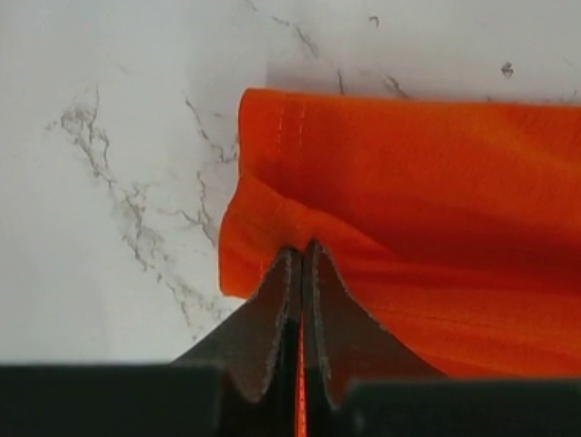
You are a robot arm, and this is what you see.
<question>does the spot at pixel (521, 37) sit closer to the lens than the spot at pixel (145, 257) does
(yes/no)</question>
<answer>yes</answer>
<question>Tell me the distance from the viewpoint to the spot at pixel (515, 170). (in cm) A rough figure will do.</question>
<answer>about 16 centimeters</answer>
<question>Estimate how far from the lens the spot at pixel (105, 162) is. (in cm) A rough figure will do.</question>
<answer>about 19 centimeters</answer>
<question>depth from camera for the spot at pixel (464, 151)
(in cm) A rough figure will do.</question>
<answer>about 16 centimeters</answer>
